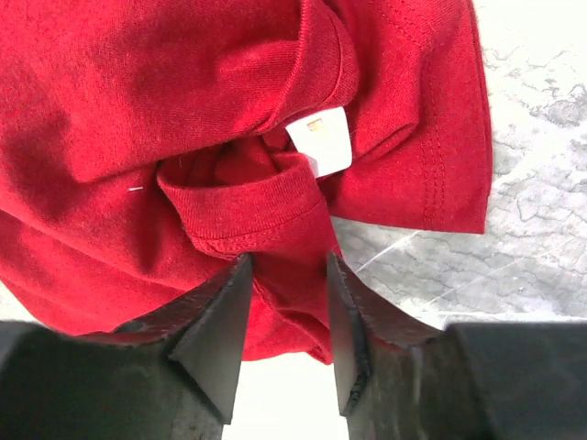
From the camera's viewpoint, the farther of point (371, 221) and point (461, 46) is point (371, 221).
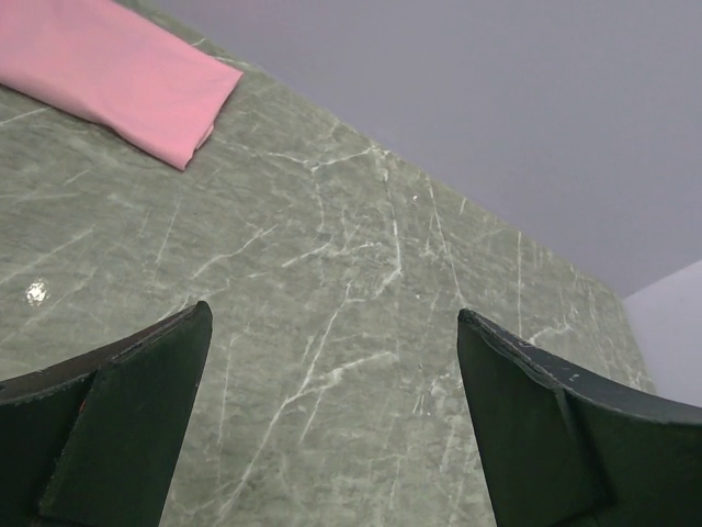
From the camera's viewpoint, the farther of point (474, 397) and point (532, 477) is point (474, 397).
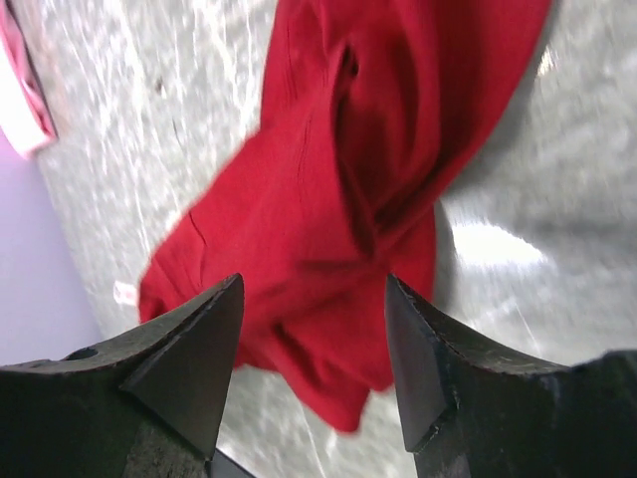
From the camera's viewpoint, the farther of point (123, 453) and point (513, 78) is point (513, 78).
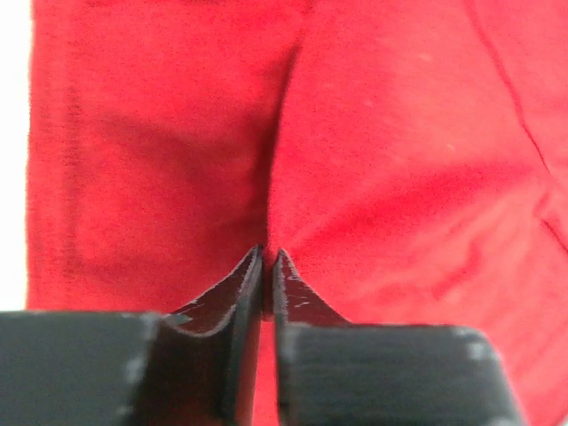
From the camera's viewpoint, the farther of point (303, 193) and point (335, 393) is point (303, 193).
